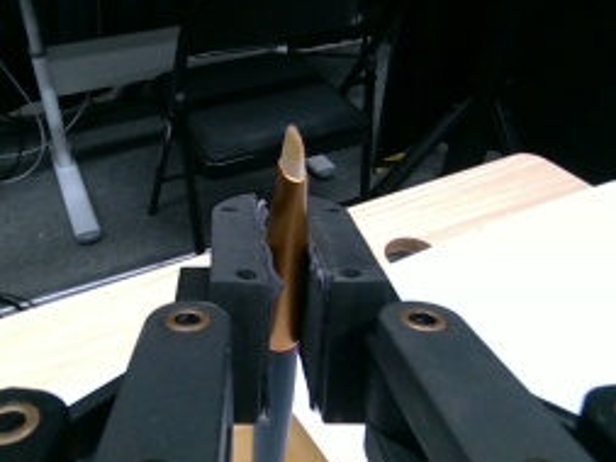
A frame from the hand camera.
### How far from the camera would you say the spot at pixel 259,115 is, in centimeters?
112.4 centimeters

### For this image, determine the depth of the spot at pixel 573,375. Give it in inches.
15.2 inches

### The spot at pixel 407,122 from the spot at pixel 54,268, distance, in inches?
42.2 inches

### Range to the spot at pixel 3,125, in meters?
1.776 meters

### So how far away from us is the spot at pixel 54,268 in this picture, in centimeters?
129.6 centimeters

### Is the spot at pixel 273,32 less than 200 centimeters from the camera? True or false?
True

